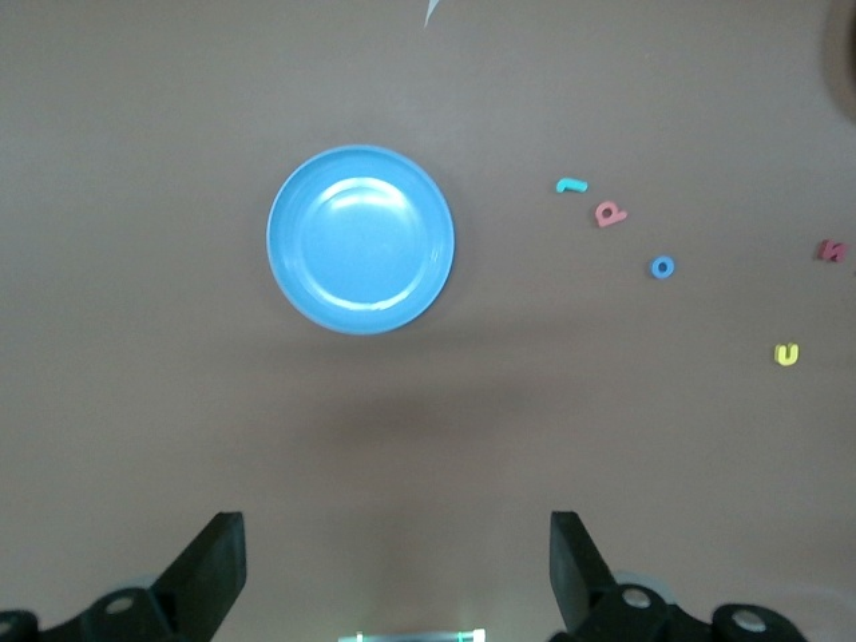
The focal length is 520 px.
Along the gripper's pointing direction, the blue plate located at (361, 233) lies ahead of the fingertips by 41.5 cm.
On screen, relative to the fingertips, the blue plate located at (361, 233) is higher.
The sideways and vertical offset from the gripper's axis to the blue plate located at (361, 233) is 6.7 cm to the left and 12.8 cm up.
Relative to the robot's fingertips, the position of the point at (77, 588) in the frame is lower.
